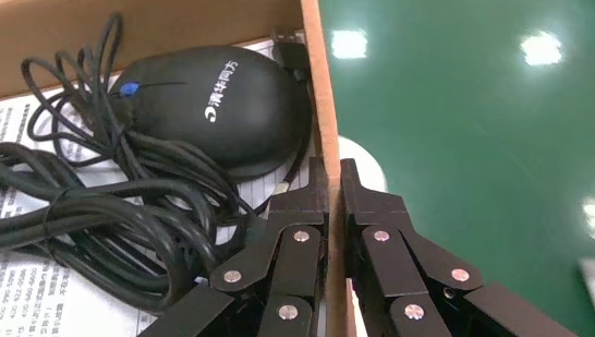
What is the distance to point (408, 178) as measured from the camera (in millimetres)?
1102

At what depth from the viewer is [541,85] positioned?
4.108 feet

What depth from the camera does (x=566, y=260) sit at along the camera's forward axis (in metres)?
1.025

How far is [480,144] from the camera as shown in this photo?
3.786 ft

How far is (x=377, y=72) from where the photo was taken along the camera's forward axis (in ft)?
4.092

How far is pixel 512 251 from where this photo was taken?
1030 mm

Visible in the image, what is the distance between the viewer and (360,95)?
1.210 metres

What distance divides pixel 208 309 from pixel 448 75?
1262mm

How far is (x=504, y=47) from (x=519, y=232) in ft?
1.814

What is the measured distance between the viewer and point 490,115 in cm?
119.6

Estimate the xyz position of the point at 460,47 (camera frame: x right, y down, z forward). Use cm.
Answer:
(45.0, -33.4, 130.0)

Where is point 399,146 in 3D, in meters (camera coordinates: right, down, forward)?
(0.246, -0.052, 1.140)

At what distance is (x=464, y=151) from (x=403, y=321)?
1129mm

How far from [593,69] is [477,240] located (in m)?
0.657

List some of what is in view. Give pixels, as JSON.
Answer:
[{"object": "coiled cable", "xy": [82, 218]}, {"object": "black mouse", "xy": [214, 106]}]
